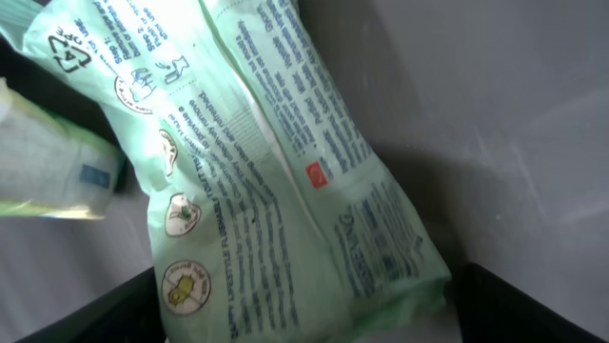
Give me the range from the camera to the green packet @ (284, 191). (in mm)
77 mm

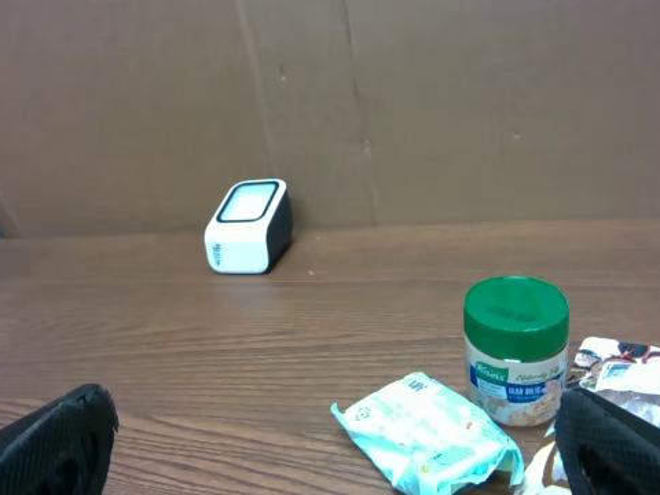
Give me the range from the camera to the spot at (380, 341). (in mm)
409 mm

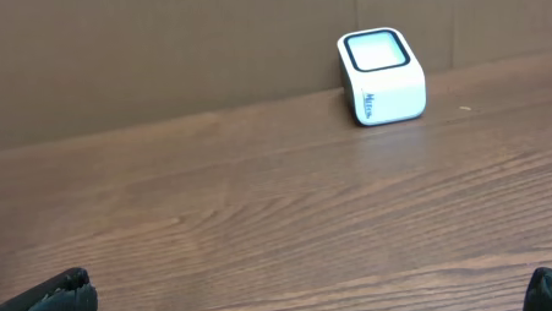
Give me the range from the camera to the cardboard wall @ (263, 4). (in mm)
565 mm

